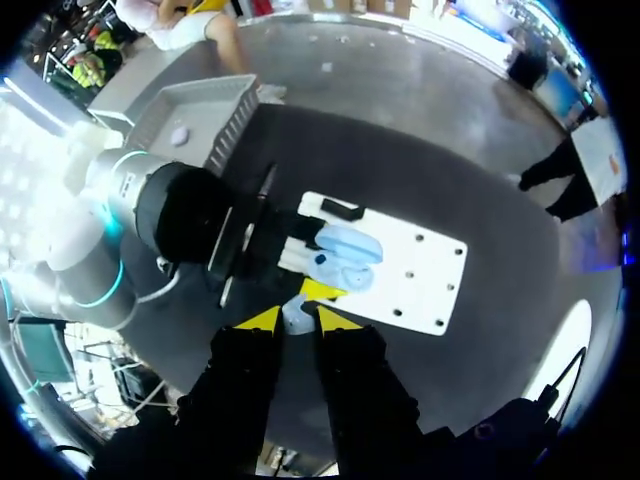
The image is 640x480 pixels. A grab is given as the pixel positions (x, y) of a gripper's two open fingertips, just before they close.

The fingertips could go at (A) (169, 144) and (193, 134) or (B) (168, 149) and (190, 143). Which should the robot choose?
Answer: A

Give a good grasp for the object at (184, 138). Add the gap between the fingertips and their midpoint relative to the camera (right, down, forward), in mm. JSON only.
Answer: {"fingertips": [[171, 149], [191, 127]], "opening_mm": 73, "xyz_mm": [-308, -233, 413]}

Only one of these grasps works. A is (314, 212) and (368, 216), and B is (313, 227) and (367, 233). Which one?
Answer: A

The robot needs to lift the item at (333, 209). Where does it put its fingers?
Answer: [[337, 225], [345, 202]]

